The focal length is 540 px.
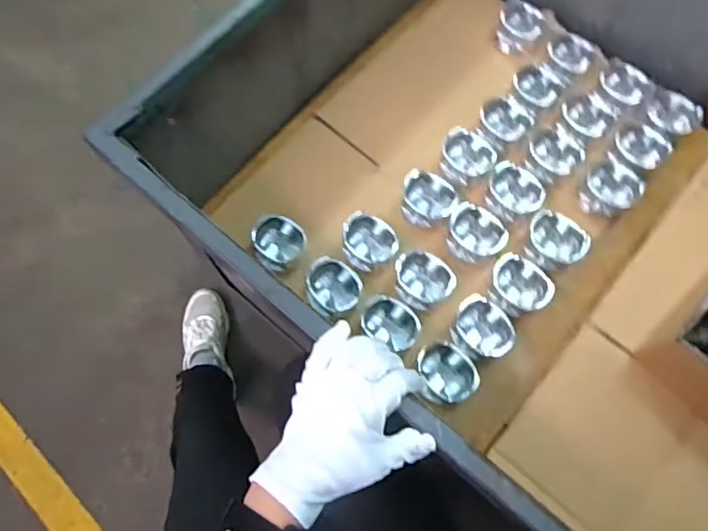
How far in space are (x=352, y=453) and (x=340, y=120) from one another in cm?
56.4

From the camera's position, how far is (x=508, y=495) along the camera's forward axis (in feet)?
1.466

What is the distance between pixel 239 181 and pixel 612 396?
588 mm

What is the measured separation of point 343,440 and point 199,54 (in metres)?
0.447

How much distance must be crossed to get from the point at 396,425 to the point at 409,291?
0.276 metres

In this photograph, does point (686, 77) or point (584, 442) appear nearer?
point (584, 442)

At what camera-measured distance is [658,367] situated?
66.8cm

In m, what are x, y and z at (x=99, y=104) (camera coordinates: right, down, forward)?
(-0.740, -0.469, 1.511)

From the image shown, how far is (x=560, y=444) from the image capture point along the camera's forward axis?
648mm

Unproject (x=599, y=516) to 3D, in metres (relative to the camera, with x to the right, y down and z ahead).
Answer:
(0.276, 0.283, 0.622)

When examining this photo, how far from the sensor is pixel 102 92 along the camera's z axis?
150.4 centimetres

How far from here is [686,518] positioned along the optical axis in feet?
2.027

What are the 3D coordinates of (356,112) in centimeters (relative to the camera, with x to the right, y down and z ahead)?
(0.3, -24.2, 84.9)

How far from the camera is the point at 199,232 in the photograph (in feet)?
1.722

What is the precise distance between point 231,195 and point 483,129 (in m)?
0.391

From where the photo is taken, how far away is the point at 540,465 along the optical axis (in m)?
0.639

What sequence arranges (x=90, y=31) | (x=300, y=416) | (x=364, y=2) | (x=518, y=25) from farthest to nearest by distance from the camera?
(x=90, y=31) → (x=518, y=25) → (x=364, y=2) → (x=300, y=416)

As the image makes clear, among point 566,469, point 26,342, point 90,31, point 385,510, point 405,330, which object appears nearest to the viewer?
point 385,510

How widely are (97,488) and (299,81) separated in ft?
2.971

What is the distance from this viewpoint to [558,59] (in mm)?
859

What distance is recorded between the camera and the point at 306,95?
33.06 inches

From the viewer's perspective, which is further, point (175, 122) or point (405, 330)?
point (405, 330)

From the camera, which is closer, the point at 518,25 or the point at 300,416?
the point at 300,416
